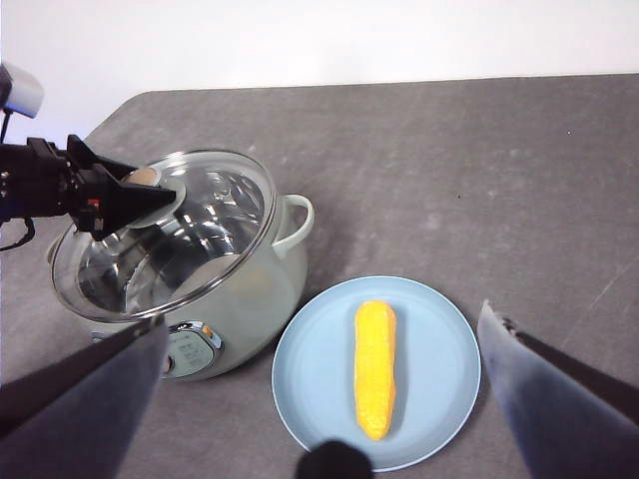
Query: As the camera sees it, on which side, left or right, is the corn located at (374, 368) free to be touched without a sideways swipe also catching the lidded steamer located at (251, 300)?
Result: right
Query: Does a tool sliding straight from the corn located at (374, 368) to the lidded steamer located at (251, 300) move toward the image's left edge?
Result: yes
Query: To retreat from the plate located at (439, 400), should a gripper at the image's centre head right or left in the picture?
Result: left
